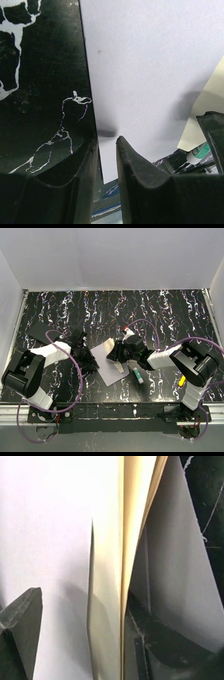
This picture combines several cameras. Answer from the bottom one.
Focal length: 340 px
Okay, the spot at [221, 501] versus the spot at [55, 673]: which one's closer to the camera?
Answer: Between the spot at [221, 501] and the spot at [55, 673], the lens is nearest to the spot at [221, 501].
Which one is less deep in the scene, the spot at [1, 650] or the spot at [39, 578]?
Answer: Between the spot at [1, 650] and the spot at [39, 578], the one closer to the camera is the spot at [1, 650].
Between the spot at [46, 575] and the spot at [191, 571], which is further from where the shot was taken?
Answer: Of the spot at [191, 571] and the spot at [46, 575], the more distant from the viewpoint is the spot at [46, 575].
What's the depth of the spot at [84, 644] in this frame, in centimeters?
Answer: The spot at [84, 644] sits 16.3 cm from the camera.
